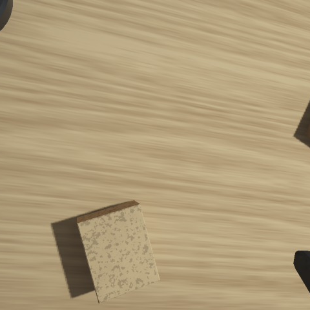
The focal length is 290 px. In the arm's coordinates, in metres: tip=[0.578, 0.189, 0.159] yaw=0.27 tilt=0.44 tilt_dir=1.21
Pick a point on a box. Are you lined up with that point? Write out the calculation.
Box: pixel (118, 250)
Going straight down, the gripper lands at: (93, 194)
Error right in the image ~ 0.020 m
Error up in the image ~ -0.047 m
Image right, in the arm's axes = (cos(yaw), sin(yaw)) = (cos(0.27), sin(0.27)) = (0.964, 0.267)
Image up, in the arm's axes = (-sin(yaw), cos(yaw)) = (-0.267, 0.964)
Move = error right * image right + error up * image up = 0.020 * (0.964, 0.267) + (-0.047) * (-0.267, 0.964) = (0.032, -0.040) m
Target = tip + move = (0.578, 0.189) + (0.032, -0.040) = (0.610, 0.149) m
Distance to move = sqrt(0.032**2 + (-0.040)**2) = 0.051 m
Lined up (within 0.02 m)? 0.051 >= 0.02, so no
